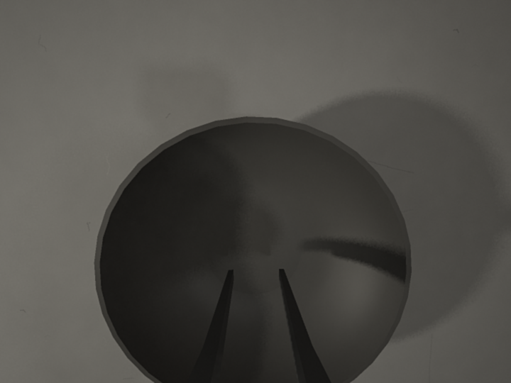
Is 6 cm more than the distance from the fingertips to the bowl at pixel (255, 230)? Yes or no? yes
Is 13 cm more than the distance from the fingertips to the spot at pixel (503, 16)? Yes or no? no
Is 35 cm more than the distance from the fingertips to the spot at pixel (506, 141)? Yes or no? yes
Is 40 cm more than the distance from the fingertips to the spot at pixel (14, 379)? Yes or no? yes
